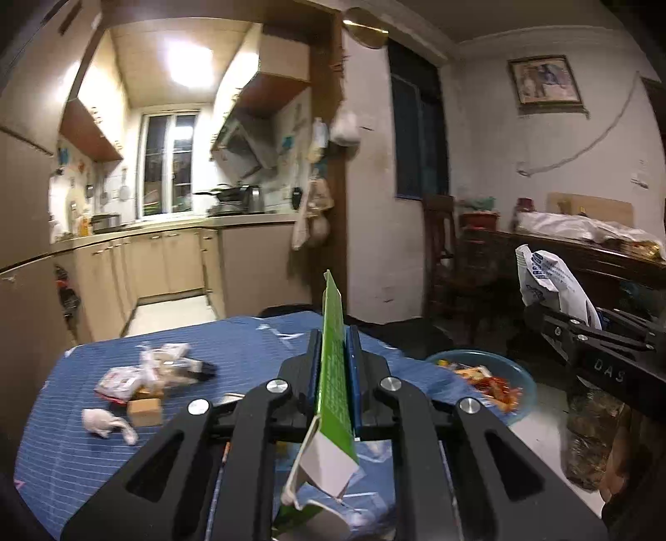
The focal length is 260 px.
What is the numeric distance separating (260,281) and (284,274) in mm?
144

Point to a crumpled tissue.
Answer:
(104, 423)

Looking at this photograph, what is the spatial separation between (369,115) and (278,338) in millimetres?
1243

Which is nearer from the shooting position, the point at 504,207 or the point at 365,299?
the point at 365,299

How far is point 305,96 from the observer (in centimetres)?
134.6

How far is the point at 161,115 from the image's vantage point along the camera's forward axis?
2125 mm

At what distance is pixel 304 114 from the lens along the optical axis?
138.1cm

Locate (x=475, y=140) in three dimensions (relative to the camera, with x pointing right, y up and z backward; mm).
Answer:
(1200, 1156, -1737)

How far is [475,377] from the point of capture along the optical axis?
0.595 metres

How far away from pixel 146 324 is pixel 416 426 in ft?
7.645

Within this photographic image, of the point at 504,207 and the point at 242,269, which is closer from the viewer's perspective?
the point at 242,269

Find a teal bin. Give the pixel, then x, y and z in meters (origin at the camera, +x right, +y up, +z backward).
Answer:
(520, 377), at (0.532, -0.293, -0.547)

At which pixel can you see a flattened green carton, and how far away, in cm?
(333, 375), 8.7 cm

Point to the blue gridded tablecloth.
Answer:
(75, 437)

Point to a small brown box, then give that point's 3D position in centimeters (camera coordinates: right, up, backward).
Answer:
(145, 412), at (-25.6, -18.5, -23.3)

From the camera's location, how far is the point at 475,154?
5.802 ft

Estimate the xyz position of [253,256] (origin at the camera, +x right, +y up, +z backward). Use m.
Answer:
(-0.428, 0.098, -1.289)

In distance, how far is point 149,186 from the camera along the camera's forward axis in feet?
7.584

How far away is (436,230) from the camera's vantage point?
5.343ft

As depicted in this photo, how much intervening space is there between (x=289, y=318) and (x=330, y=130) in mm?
926

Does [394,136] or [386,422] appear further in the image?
[394,136]

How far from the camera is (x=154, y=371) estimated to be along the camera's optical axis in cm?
29.5
